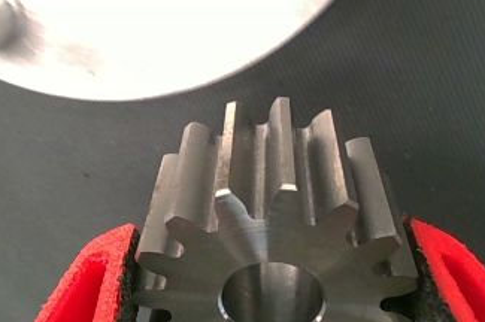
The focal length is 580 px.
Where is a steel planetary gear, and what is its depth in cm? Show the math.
Position in the image: (273, 252)
Edges: (141, 242), (406, 242)
Apparent span = 406 - 141 = 265 px
Real span ≈ 3.7 cm
Distance from the camera = focal length * real span / apparent span = 580 * 3.7 / 265 = 8.1 cm
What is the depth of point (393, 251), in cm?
7.9
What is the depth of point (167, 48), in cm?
13.0
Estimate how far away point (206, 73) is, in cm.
13.1
